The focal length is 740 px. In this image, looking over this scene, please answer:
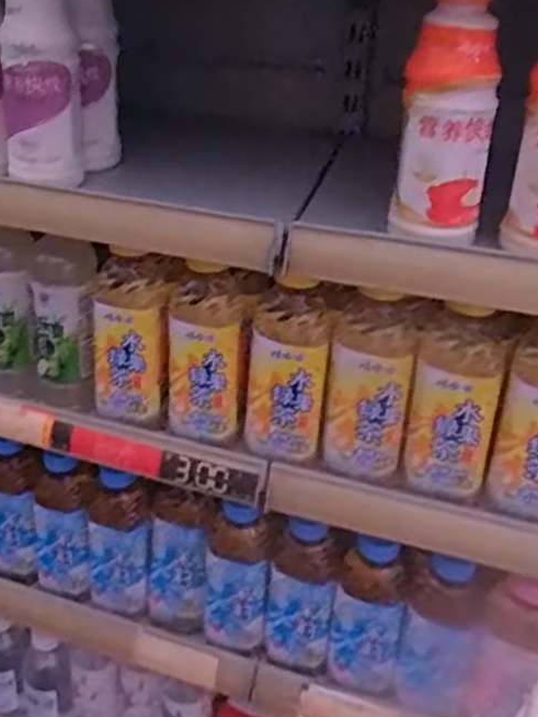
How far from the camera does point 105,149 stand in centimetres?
67.3

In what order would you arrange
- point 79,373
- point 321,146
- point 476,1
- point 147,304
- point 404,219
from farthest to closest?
1. point 321,146
2. point 79,373
3. point 147,304
4. point 404,219
5. point 476,1

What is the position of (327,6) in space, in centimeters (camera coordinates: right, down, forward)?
(6.3, -37.2, 73.9)

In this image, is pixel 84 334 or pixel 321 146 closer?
pixel 84 334

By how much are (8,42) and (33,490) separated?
1.571 ft

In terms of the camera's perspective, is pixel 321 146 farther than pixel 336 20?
Yes

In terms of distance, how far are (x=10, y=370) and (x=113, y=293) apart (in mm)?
155

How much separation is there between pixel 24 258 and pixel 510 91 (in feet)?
1.45

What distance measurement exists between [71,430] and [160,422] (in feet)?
0.28

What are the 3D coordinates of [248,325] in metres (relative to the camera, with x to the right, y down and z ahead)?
(-0.019, -0.030, 0.639)

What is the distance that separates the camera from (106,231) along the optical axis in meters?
0.59

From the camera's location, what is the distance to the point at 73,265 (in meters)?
0.67

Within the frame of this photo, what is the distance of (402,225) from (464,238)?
0.05m

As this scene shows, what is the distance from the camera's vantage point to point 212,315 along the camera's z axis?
2.108 feet

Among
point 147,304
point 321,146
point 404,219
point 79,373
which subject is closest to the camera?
point 404,219

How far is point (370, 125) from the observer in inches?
32.97

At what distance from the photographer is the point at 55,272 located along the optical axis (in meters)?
0.67

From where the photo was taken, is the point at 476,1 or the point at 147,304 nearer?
the point at 476,1

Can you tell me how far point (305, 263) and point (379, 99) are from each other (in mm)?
353

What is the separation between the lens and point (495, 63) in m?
0.50

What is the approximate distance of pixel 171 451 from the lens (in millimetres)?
708

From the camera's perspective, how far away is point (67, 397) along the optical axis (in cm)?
73.9

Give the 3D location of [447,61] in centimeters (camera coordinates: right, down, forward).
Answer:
(12.6, -20.7, 50.0)
